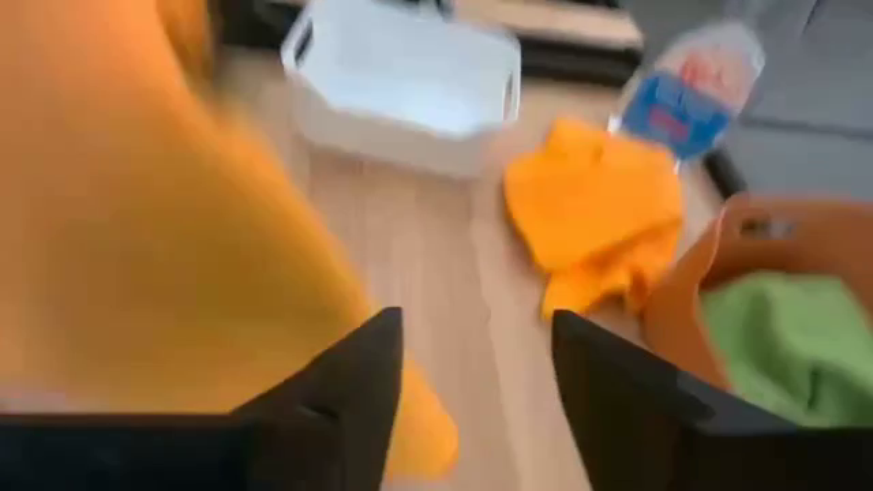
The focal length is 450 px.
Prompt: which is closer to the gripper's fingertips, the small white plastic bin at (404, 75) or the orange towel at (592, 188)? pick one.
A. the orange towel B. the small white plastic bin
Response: A

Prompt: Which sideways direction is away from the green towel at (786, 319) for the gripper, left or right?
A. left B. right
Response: A

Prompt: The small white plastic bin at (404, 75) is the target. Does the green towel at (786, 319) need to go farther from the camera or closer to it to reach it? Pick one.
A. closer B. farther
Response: B

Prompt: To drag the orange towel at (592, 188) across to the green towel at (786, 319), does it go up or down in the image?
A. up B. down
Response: B

